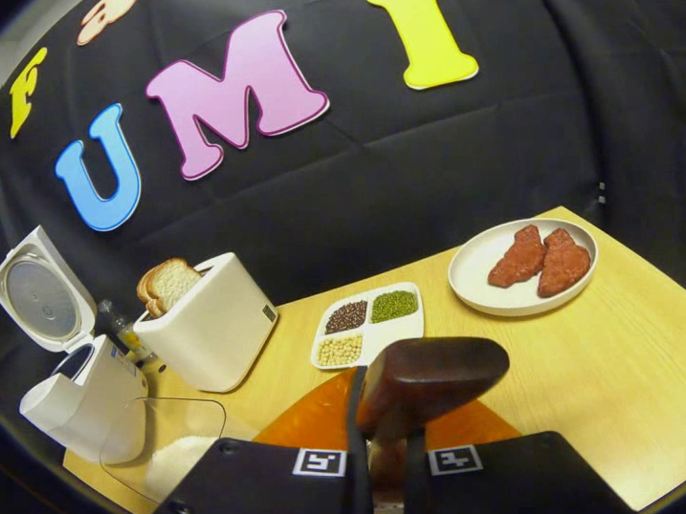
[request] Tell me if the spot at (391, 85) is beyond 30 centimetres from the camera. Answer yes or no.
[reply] yes
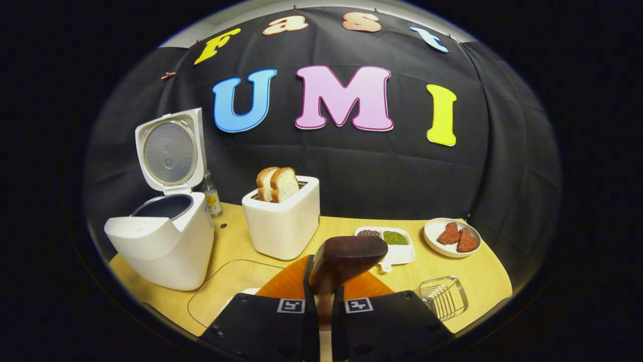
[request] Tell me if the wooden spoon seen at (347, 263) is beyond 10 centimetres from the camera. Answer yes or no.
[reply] no
